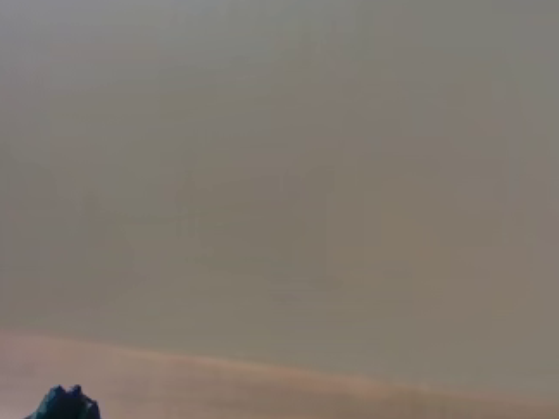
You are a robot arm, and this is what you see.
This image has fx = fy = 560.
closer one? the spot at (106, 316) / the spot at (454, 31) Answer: spot at (454, 31)
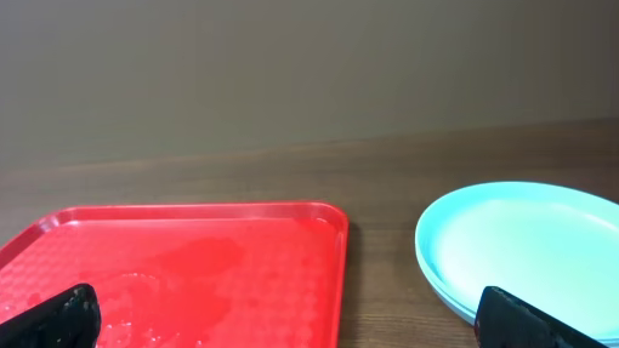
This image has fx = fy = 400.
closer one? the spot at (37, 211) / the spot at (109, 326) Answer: spot at (109, 326)
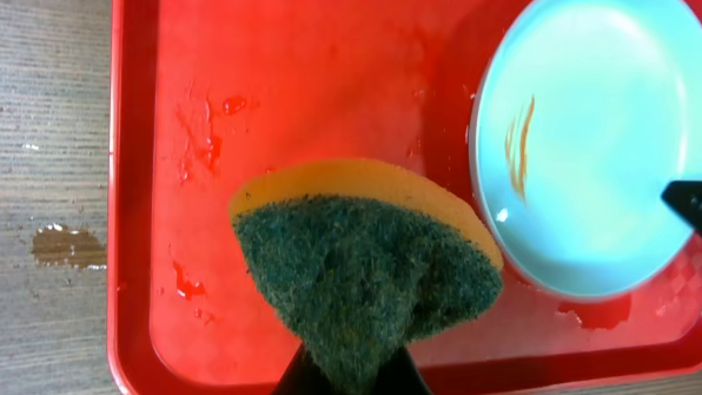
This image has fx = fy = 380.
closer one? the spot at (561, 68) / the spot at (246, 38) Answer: spot at (246, 38)
